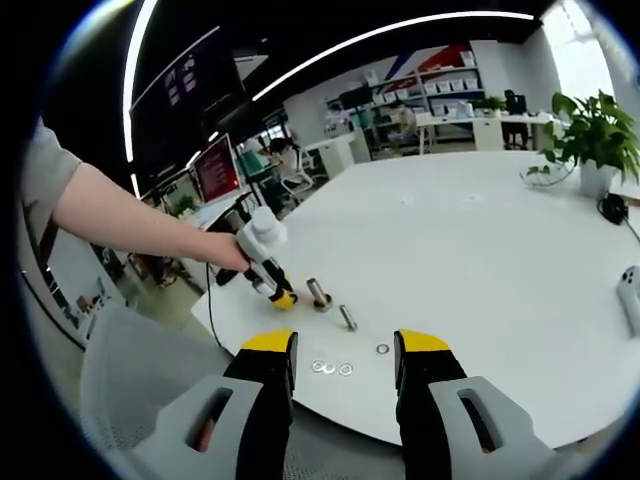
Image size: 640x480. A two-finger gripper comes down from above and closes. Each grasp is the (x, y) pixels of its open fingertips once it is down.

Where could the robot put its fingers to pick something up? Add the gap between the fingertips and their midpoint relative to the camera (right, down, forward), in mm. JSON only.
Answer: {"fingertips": [[308, 299], [326, 287]], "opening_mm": 38, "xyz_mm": [-35, 96, 367]}

